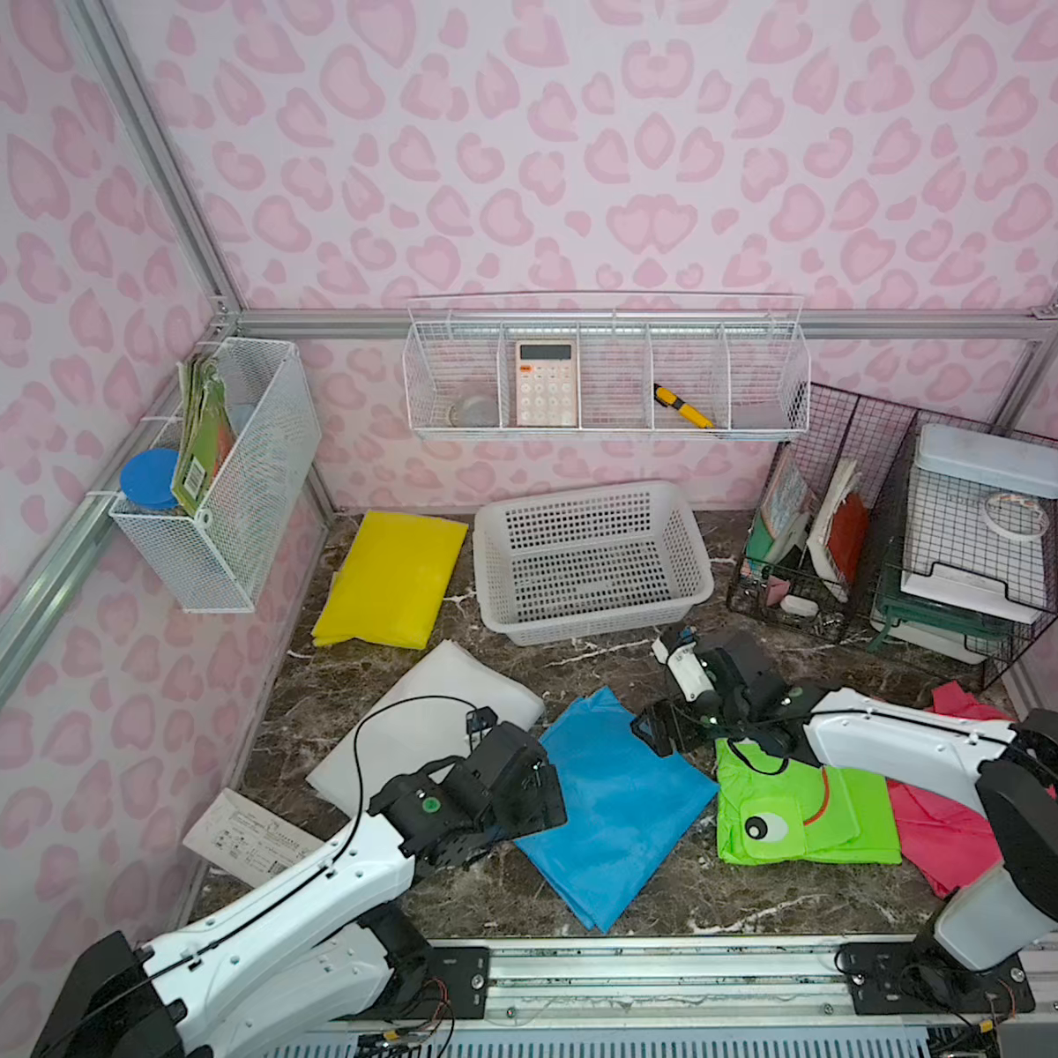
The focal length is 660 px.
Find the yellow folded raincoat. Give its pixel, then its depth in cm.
(391, 587), 111.8 cm
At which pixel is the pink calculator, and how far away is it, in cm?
(546, 372), 95.3 cm
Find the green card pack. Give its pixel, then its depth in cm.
(208, 439), 74.3 cm
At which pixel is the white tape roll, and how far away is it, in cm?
(996, 498), 95.0 cm
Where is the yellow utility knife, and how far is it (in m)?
(664, 396), 0.997 m
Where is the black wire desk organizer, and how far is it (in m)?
(950, 545), 0.898 m
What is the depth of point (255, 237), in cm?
89.0
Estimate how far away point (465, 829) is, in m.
0.582
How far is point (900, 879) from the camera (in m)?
0.821
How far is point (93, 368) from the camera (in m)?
0.730
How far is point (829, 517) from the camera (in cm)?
104.5
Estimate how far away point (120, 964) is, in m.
0.423
